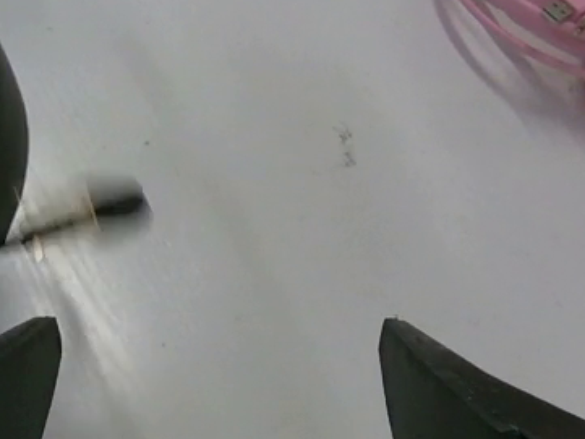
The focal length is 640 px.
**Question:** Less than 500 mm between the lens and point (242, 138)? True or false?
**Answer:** true

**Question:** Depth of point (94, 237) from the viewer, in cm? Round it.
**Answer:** around 32 cm

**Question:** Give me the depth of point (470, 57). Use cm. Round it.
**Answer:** around 42 cm

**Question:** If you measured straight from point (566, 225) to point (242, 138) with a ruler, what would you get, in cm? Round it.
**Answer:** around 20 cm

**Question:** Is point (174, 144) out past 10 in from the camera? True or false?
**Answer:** true

